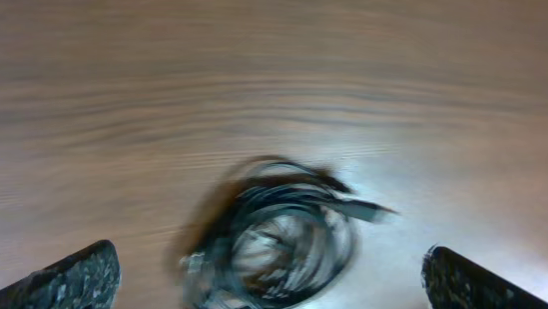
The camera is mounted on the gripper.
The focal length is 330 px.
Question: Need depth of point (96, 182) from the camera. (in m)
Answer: About 0.192 m.

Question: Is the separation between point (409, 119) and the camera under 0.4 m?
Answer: Yes.

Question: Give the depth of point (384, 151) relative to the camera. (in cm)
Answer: About 27.3 cm.

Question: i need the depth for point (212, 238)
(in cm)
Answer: About 23.3 cm.

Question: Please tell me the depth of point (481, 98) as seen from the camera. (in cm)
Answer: About 30.1 cm.

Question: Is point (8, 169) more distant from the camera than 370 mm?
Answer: No.

